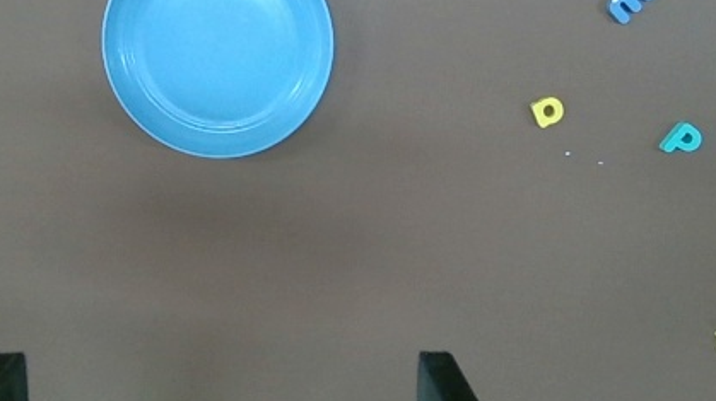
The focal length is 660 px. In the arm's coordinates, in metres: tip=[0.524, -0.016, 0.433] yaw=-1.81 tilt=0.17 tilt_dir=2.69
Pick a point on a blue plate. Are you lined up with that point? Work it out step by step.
Blue plate: at (217, 31)
Spot straight below the gripper: (272, 64)
Error right in the image: about -0.047 m
Error up in the image: about 0.029 m
Image right, in the arm's axes = (cos(yaw), sin(yaw)) = (cos(-1.81), sin(-1.81)) = (-0.237, -0.972)
Image up, in the arm's axes = (-sin(yaw), cos(yaw)) = (0.972, -0.237)
Move = error right * image right + error up * image up = -0.047 * (-0.237, -0.972) + 0.029 * (0.972, -0.237) = (0.039, 0.039) m
Goal = tip + move = (0.524, -0.016) + (0.039, 0.039) = (0.563, 0.023) m
Length of the move = sqrt(0.039^2 + 0.039^2) = 0.055 m
Lined up (within 0.02 m)? 0.055 >= 0.02, so no
